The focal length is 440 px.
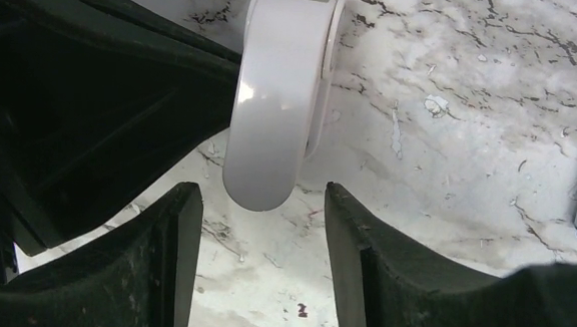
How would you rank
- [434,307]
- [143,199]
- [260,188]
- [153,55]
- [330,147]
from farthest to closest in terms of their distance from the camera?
[143,199] → [330,147] → [260,188] → [153,55] → [434,307]

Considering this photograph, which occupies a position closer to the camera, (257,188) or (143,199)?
(257,188)

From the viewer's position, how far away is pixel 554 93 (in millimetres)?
141

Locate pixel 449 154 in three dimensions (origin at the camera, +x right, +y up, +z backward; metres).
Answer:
(0.059, 0.003, -0.160)

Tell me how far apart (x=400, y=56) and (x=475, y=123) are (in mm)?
36

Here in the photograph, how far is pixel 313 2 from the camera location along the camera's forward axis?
0.122 m

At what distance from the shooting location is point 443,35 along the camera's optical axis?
5.48 inches

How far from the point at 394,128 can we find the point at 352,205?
53 mm

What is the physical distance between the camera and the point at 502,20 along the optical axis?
133 mm

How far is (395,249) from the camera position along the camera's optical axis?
0.288 feet

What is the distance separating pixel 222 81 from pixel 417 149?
77 millimetres

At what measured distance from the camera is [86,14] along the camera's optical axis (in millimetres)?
93

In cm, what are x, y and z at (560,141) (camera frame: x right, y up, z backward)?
(9.2, 0.7, -14.8)

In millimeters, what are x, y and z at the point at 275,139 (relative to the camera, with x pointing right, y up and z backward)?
(-4, 7, -123)

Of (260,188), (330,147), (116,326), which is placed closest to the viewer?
(116,326)

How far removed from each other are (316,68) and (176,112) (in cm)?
4.3

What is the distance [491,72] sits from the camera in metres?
0.142

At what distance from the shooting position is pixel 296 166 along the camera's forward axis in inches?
4.94

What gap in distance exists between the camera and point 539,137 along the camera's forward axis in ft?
0.490

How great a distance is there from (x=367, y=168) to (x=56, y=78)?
0.371 ft
